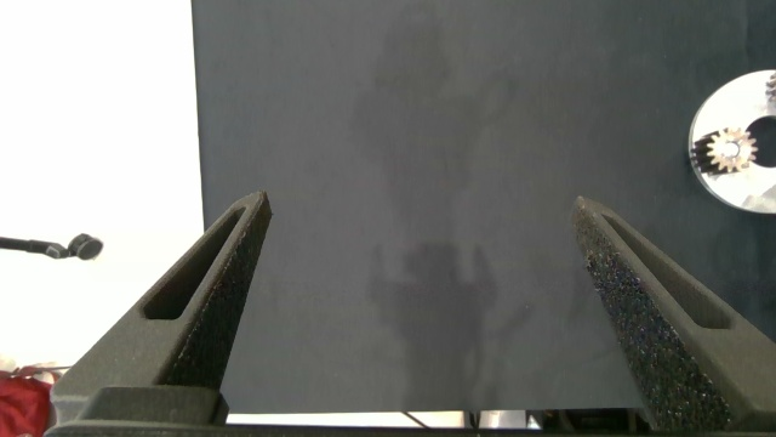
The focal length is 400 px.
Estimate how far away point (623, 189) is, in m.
0.41
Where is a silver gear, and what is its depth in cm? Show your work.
Position in the image: (731, 146)
Edge pixels: (730, 128), (733, 169)
Span in the image = √((733 − 730)² + (169 − 128)²) = 41 px
Actual span ≈ 3.9 cm
Distance from the camera = focal length × actual span ÷ span in the image = 400 × 3.9 ÷ 41 = 38.0 cm
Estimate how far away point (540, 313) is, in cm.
41.7
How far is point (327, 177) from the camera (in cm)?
44.6
